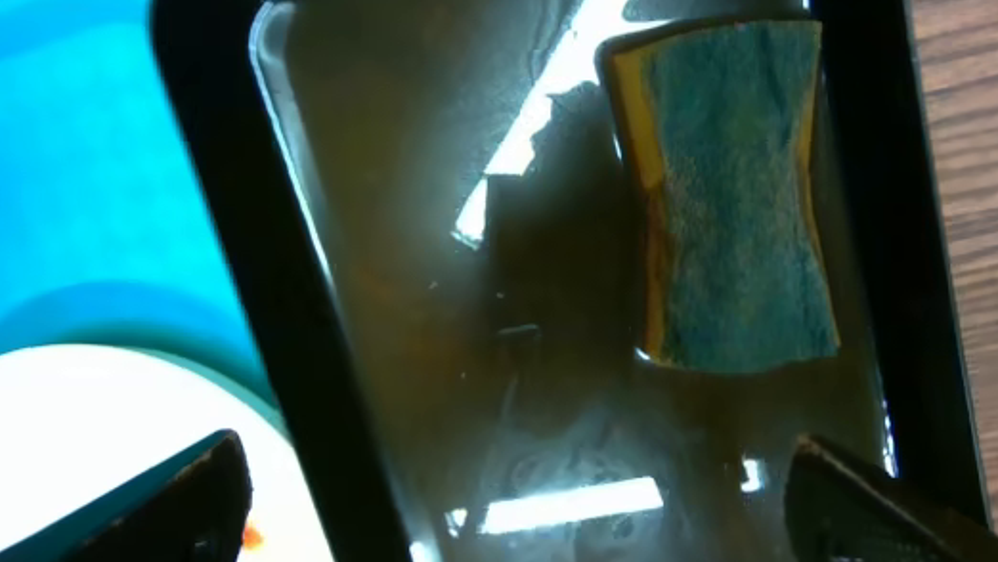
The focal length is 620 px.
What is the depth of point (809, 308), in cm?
17.1
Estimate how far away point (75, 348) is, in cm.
21.9
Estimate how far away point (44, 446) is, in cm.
24.1
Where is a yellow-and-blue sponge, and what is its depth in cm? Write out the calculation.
Pixel: (731, 194)
Edge pixels: (709, 22), (729, 373)
Size in the image = √((729 − 709)² + (373 − 22)²) = 352 px
True size ≈ 9.5 cm
Depth = focal length × true size / size in the image = 620 × 9.5 / 352 = 16.7 cm
